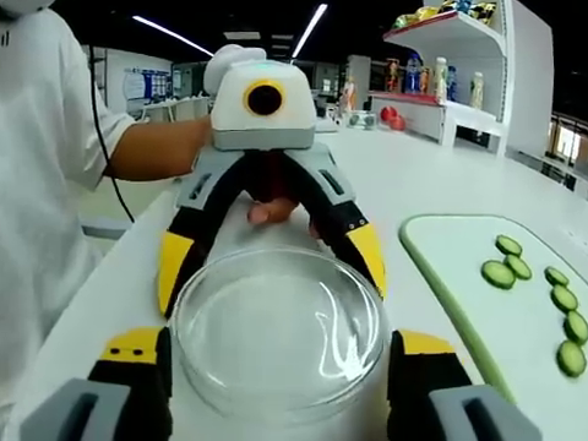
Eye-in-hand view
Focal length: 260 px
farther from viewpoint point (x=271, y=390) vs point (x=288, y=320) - Point (x=288, y=320).
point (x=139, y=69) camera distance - 186 inches.
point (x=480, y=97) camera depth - 31 inches.
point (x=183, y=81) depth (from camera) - 225 inches.
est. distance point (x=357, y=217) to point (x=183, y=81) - 287 inches.
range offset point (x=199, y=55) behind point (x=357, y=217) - 208 inches.
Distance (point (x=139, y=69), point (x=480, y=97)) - 270 inches.
